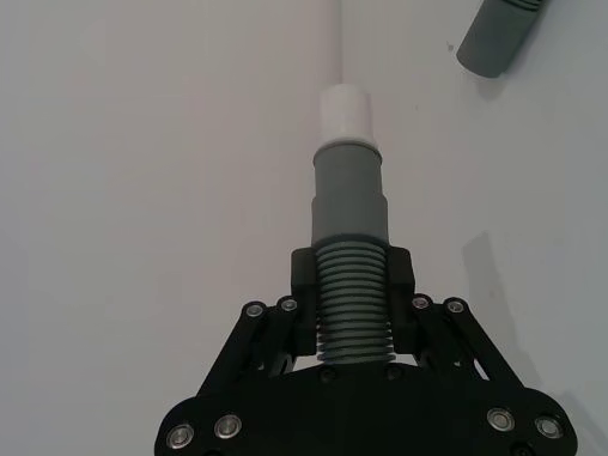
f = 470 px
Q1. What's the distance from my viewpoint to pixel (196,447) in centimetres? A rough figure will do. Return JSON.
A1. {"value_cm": 11}

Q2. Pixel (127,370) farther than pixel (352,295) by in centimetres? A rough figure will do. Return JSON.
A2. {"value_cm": 25}

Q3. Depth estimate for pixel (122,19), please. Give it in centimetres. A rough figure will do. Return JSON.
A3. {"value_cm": 44}

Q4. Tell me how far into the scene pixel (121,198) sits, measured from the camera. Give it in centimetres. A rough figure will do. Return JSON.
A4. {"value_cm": 42}

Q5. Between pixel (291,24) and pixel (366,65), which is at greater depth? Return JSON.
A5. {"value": "pixel (291,24)"}

